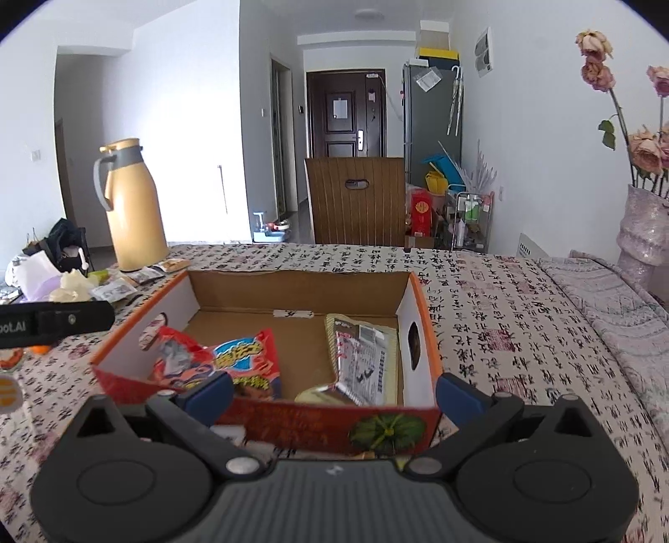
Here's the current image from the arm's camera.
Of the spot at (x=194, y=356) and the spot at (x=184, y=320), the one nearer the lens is the spot at (x=194, y=356).
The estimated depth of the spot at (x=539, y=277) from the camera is 21 inches.
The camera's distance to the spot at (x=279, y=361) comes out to 14 inches.
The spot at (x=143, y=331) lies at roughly 13 inches from the camera.
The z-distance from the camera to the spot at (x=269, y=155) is 123 inches.
